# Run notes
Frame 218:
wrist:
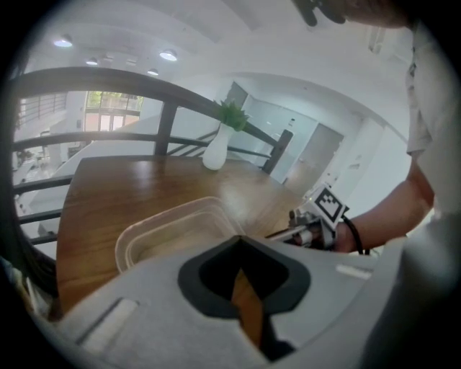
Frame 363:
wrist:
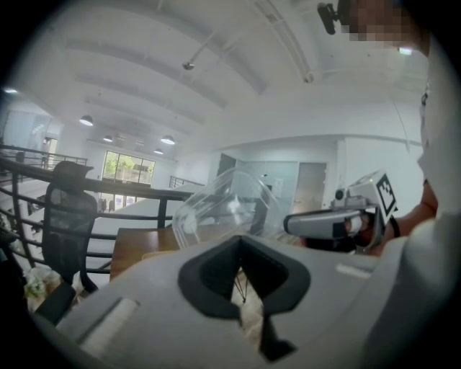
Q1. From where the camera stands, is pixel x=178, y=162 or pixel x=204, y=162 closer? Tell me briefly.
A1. Pixel x=204, y=162, I think.

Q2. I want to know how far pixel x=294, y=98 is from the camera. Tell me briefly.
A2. Its depth is about 1.88 m.

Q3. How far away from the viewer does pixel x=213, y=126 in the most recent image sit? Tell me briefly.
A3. Roughly 3.91 m.

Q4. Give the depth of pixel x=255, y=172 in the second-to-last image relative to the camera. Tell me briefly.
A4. Somewhere near 0.76 m.

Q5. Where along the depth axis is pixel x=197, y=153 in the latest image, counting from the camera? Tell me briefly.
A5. Somewhere near 4.80 m.

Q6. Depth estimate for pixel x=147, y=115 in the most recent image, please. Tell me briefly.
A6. Maybe 3.74 m.

